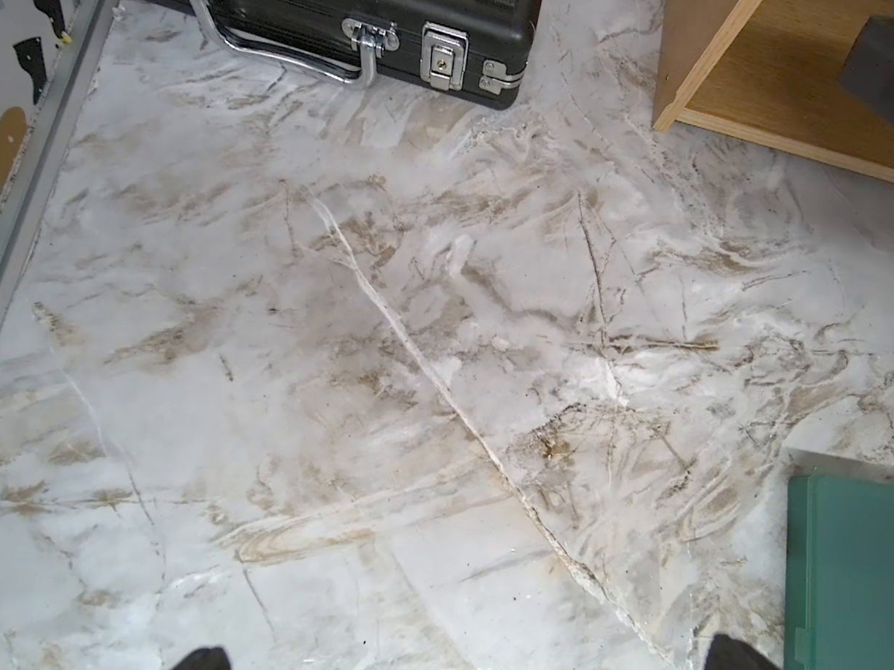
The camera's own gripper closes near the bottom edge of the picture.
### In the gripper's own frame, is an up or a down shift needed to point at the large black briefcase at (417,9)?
up

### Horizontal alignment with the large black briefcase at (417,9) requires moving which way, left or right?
left

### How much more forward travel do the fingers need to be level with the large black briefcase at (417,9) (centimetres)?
27.9 centimetres

